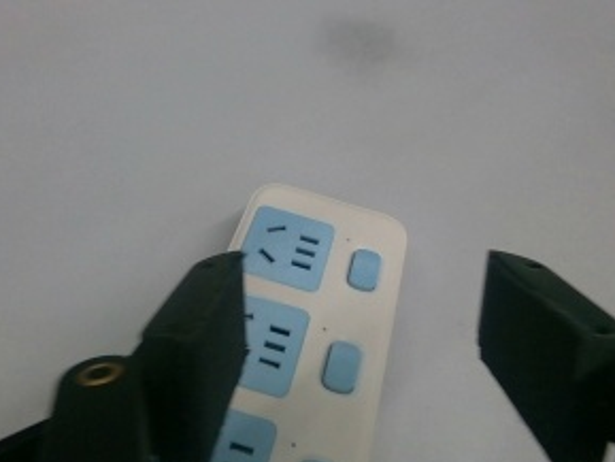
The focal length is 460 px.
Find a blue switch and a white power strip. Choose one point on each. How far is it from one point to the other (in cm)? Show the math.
Blue switch: at (343, 356), depth ≈ 17.2 cm
White power strip: at (322, 245), depth ≈ 19.5 cm
Gap in the image plane ≈ 4.2 cm
Depth gap = 19.5 − 17.2 = 2.3 cm
Straight-line distance = √(gap in the image plane² + depth gap²) = √(4.2² + 2.3²) = 4.8 cm
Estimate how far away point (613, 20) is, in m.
0.38
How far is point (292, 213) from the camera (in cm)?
19.9
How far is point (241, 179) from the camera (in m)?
0.24
